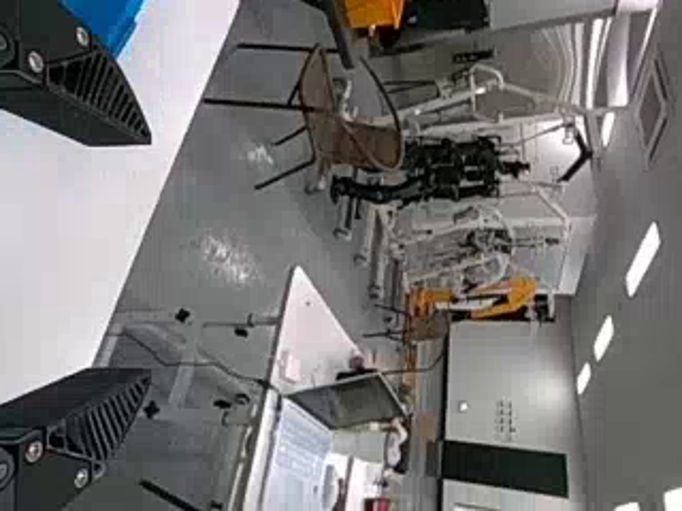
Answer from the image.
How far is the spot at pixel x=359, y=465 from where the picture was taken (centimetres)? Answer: 160.1
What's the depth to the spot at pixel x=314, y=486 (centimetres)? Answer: 120.9
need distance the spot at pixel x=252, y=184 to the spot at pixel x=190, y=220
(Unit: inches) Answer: 22.5
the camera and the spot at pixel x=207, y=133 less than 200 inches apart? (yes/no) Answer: Yes.
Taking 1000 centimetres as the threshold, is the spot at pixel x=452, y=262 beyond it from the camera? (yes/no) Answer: No.
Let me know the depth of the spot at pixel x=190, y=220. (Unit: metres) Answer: 1.906
